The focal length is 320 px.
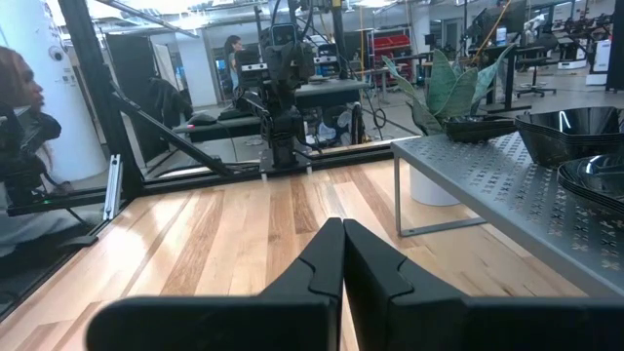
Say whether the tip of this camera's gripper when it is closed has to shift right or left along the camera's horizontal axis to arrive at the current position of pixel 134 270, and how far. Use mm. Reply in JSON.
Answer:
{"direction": "left", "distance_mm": 267}

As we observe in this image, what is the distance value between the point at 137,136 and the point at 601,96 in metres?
4.775

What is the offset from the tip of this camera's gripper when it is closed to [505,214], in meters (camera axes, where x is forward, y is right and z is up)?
(0.096, 0.114, -0.006)

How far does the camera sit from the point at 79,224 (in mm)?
624

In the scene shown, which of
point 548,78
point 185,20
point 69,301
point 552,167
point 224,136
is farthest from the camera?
point 548,78

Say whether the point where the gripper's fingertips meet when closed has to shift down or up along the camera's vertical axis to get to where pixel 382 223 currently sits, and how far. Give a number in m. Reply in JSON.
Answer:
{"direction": "down", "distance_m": 0.052}

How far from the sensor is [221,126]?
1186mm

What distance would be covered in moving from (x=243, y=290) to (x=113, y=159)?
47.7 centimetres

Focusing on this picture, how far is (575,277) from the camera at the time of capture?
14.8 cm

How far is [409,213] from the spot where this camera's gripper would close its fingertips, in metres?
0.428

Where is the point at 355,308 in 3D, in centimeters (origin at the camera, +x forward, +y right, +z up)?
(8.5, 1.1, -3.5)

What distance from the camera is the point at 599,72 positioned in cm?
396.9

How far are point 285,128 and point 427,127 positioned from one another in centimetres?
34.2

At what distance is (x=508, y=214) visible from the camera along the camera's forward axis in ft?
0.672

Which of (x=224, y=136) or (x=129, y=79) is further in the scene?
(x=129, y=79)

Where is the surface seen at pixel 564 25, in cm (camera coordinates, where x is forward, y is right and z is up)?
(399.8, 318.7, 194.7)

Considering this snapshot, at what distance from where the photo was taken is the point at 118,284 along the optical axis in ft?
1.367

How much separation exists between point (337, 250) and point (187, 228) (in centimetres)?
53.0

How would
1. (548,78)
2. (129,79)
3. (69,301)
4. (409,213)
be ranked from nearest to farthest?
(69,301)
(409,213)
(129,79)
(548,78)

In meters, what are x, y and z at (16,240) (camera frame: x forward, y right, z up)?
(0.589, -0.561, -0.117)

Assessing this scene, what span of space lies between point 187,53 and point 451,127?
354.6cm

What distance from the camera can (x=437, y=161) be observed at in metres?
0.315

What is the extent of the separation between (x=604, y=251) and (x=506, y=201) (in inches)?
2.66

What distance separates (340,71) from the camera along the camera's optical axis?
1.555 m

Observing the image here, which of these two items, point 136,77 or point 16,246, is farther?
point 136,77

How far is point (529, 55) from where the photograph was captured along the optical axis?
13.519 feet

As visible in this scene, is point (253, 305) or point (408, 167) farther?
point (408, 167)
